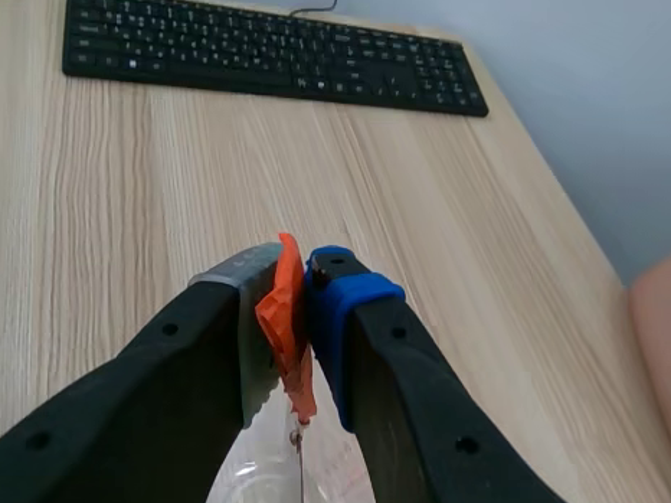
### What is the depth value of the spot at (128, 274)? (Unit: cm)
The camera is 37.6 centimeters from the spot at (128, 274).

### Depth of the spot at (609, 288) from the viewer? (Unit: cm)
Looks like 50.0 centimeters.

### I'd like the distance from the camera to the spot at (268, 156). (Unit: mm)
480 millimeters from the camera.

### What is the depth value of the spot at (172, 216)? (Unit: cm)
The camera is 41.5 centimeters from the spot at (172, 216).

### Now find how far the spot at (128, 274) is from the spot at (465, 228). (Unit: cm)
The distance is about 28.0 centimeters.

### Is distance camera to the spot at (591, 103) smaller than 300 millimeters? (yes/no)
no

